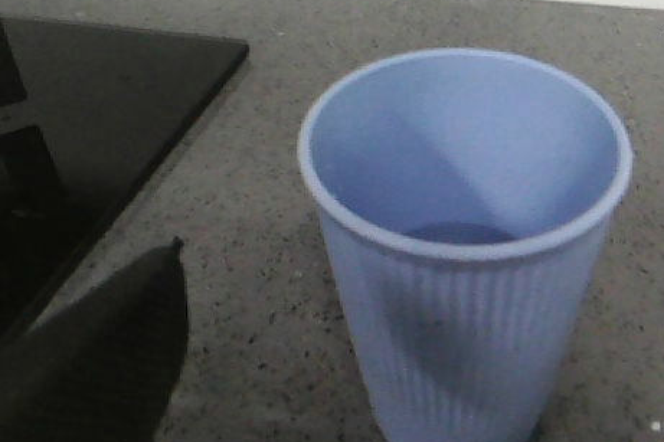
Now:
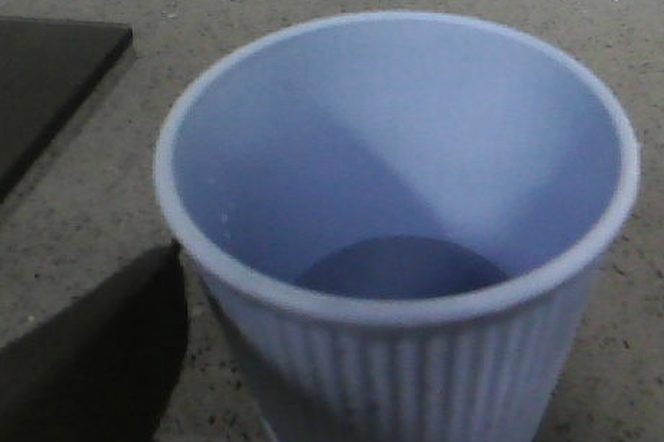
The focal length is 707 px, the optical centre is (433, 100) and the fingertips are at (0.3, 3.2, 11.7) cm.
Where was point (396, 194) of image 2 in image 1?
[459, 189]
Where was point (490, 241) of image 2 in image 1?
[527, 228]
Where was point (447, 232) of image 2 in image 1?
[494, 220]
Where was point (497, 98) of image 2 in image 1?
[536, 118]
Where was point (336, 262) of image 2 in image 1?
[417, 233]
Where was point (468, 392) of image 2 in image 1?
[503, 318]
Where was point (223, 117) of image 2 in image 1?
[335, 122]
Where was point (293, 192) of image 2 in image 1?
[383, 181]
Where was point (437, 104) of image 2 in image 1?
[491, 121]
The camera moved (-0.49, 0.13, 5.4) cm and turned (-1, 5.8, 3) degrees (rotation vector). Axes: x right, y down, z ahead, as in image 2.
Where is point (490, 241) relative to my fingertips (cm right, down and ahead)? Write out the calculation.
Same point in image 1: (527, 228)
Lens distortion: small
With the camera's turn undone = (527, 228) rotated by (1, -5.8, -3) degrees = (461, 211)
Shift in y = 211 - 241 = -30 px
Pixels from centre = 211 - 100 = 111 px
Depth = (focal length * move down - pixels from centre * move ahead) / shift = (707 * 0.13 - 111 * 5.4) / (-30) = (91.91 - 599.4) / (-30) = -507.49 / (-30) = 16.9 cm
Right of the camera = (x - centre x) * depth / focal length = (490 - 433) * 16.9 / 707 = 1.4 cm
Down from the camera = (y - centre y) * depth / focal length = (241 - 100) * 16.9 / 707 = 3.4 cm
Offset = (right, down, depth) - fingertips = (1.4, 3.4, 16.9) - (0.3, 3.2, 11.7) = (1.1, 0.2, 5.2) cm
Between the fingers? no
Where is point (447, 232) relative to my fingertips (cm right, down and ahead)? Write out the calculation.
Same point in image 1: (494, 220)
Lens distortion: small
With the camera's turn undone = (494, 220) rotated by (1, -5.8, -3) degrees = (428, 205)
Shift in y = 205 - 232 = -27 px
Pixels from centre = 205 - 100 = 105 px
Depth = (focal length * move down - pixels from centre * move ahead) / shift = (707 * 0.13 - 105 * 5.4) / (-27) = (91.91 - 567) / (-27) = -475.09 / (-27) = 17.6 cm
Right of the camera = (x - centre x) * depth / focal length = (447 - 433) * 17.6 / 707 = 0.3 cm
Down from the camera = (y - centre y) * depth / focal length = (232 - 100) * 17.6 / 707 = 3.3 cm
Offset = (right, down, depth) - fingertips = (0.3, 3.3, 17.6) - (0.3, 3.2, 11.7) = (0.0, 0.1, 5.9) cm
Between the fingers? no
